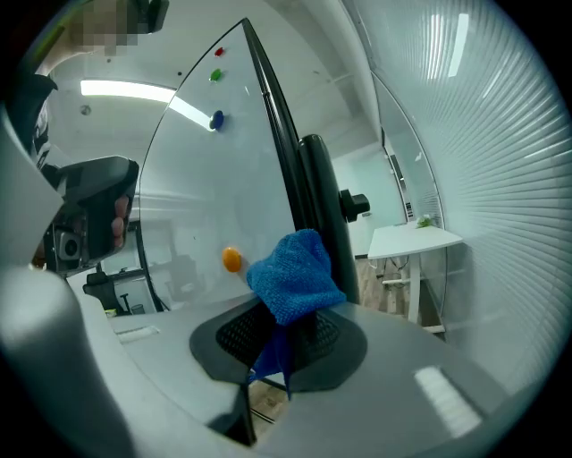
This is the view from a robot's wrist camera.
Q1. Along the camera's optical axis, how much farther is pixel [374, 179] than pixel [228, 132]?
A1. 1.99 metres

Q2. pixel [363, 166] vs pixel [236, 123], which is further away
A2. pixel [363, 166]

Q3. From this vantage point, how far off is pixel [361, 117]?
A3. 2.04 metres

Q4. What's the distance from my viewpoint to pixel [287, 145]?
A4. 0.11 metres

Q5. Pixel [374, 179] to pixel [236, 123], how far?
A5. 2.77 metres

